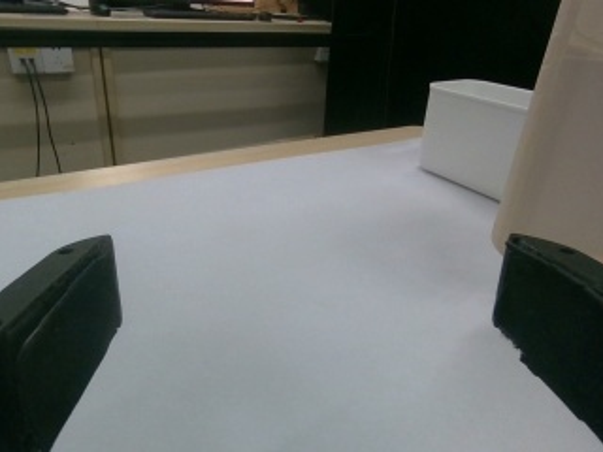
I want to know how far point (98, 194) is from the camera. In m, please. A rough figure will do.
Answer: around 0.35 metres
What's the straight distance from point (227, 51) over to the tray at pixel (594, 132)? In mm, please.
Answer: around 1483 millimetres
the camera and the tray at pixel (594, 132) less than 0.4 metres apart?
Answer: yes
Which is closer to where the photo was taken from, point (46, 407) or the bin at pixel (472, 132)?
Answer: point (46, 407)
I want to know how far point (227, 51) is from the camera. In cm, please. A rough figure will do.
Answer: around 151 centimetres
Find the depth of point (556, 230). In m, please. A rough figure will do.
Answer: around 0.25 metres
